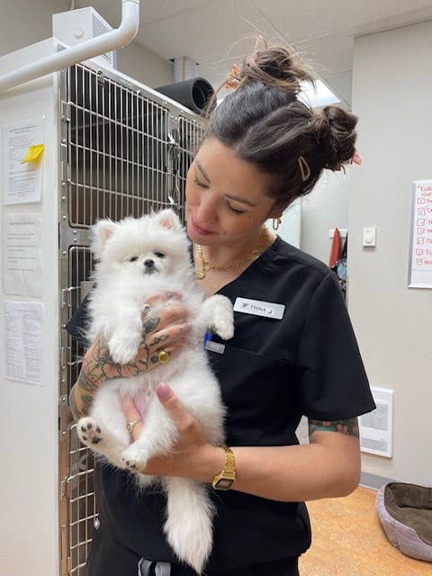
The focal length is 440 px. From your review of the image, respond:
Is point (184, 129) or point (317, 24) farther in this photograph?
point (317, 24)

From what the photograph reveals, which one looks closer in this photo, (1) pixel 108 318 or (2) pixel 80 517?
(1) pixel 108 318

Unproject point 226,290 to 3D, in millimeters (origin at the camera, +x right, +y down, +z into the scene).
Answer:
(23, 5, 961)

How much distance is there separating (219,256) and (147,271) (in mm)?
224

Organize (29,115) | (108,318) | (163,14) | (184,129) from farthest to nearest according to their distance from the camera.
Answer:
(163,14) > (184,129) > (29,115) > (108,318)

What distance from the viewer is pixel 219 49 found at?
293 centimetres

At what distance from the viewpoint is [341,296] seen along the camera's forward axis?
2.84 ft

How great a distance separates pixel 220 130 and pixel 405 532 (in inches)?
89.1

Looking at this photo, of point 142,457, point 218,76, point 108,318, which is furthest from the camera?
point 218,76

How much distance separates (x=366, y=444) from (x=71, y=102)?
2.58 meters

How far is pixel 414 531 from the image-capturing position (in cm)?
221

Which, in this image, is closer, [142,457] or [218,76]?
[142,457]

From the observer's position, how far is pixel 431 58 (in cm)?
260

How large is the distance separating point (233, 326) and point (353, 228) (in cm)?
225

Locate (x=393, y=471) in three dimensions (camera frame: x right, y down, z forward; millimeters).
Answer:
(1129, 1163, 2795)

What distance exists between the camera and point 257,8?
2428mm

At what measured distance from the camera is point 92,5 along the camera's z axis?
246 cm

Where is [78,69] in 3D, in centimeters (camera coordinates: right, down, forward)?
(-48, -77, 155)

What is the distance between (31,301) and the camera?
1.58 metres

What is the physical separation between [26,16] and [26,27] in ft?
0.17

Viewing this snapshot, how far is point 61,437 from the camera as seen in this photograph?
60.0 inches

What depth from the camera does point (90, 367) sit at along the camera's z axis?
0.96m

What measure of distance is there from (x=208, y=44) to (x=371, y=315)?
2.06 m
